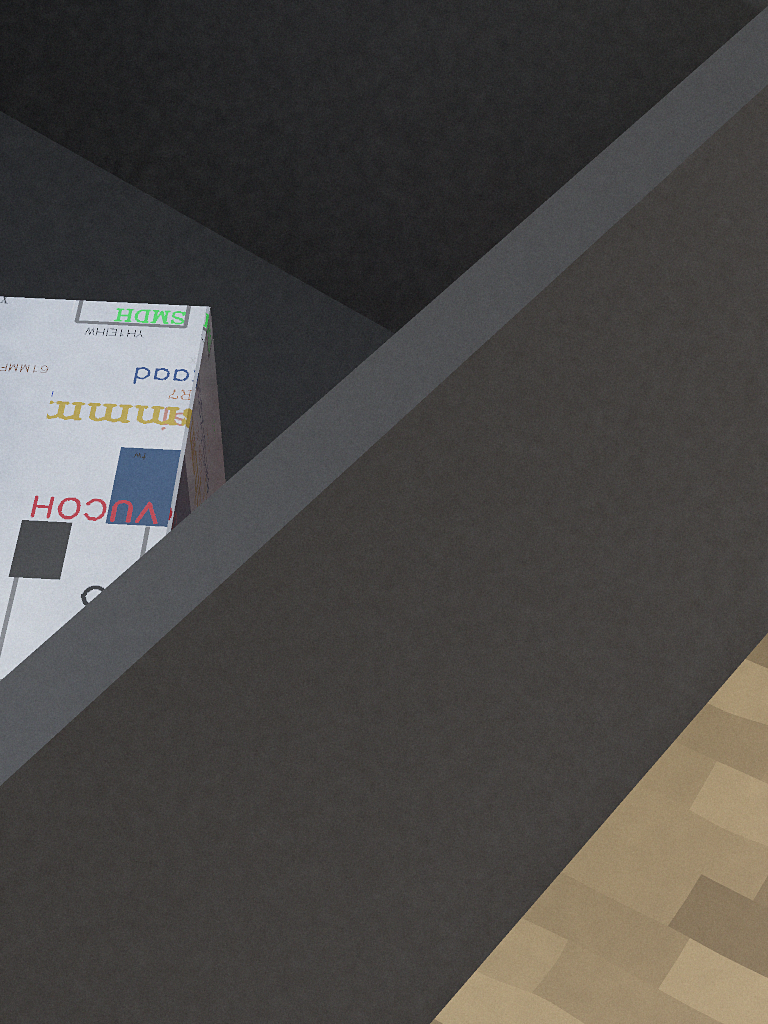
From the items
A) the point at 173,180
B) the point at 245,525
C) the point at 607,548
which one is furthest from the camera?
the point at 173,180

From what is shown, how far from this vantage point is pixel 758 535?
528 mm

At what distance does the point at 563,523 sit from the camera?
41.4 cm

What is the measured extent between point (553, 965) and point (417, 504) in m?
0.20

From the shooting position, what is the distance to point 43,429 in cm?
50.1

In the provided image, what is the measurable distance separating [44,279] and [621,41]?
227 millimetres

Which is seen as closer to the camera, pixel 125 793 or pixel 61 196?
pixel 125 793

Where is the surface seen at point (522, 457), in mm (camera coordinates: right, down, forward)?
(25, -10, 381)

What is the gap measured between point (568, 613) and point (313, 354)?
8.87 inches

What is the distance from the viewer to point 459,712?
1.375 feet

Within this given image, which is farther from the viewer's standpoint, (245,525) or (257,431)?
(257,431)

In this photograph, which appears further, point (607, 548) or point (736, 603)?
point (736, 603)

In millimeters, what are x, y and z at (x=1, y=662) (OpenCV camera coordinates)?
(-82, 32, 457)

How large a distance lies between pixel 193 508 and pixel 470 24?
14.5cm

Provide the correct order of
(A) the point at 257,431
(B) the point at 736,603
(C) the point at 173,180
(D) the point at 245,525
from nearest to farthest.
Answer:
(D) the point at 245,525 < (B) the point at 736,603 < (A) the point at 257,431 < (C) the point at 173,180

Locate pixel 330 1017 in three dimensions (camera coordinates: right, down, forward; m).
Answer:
(-0.011, 0.106, 0.447)

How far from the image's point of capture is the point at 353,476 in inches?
12.99

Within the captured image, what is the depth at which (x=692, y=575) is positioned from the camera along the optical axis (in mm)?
500

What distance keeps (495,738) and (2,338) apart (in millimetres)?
165

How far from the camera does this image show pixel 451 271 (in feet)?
2.02

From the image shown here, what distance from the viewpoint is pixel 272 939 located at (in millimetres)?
398

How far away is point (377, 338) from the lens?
2.143 ft

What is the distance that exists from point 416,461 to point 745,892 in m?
0.23
